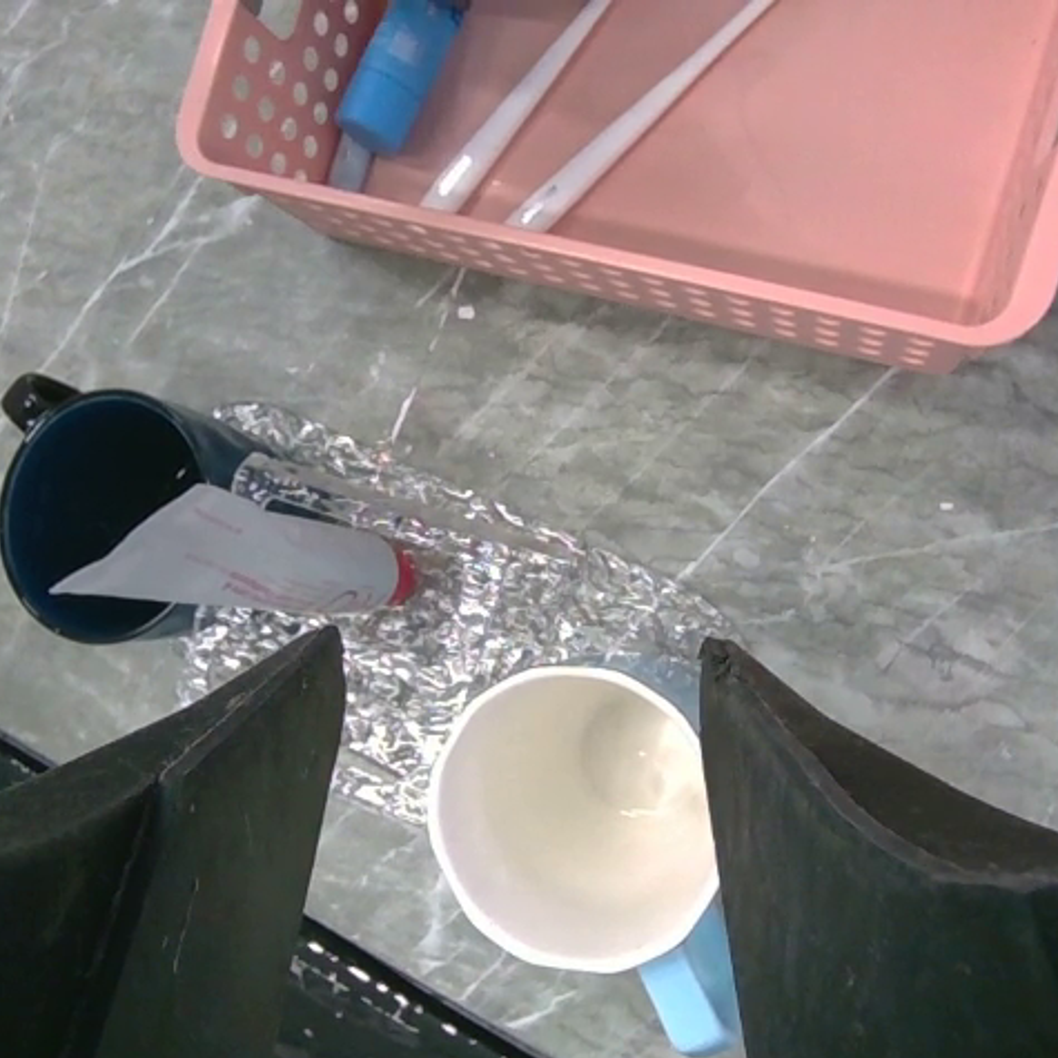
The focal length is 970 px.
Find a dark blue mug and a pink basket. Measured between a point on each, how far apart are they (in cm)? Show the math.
Dark blue mug: pixel (119, 446), depth ≈ 37.2 cm
Pink basket: pixel (831, 212), depth ≈ 36.3 cm
Gap in the image plane ≈ 28.6 cm
Depth gap = 37.2 − 36.3 = 0.9 cm
Total distance = √(gap in the image plane² + depth gap²) = √(28.6² + 0.9²) = 28.6 cm
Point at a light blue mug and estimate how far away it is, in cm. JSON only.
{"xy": [571, 818], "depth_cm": 33.8}
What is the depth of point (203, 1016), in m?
0.091
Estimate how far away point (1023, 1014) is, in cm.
5.1
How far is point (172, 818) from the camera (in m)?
0.084
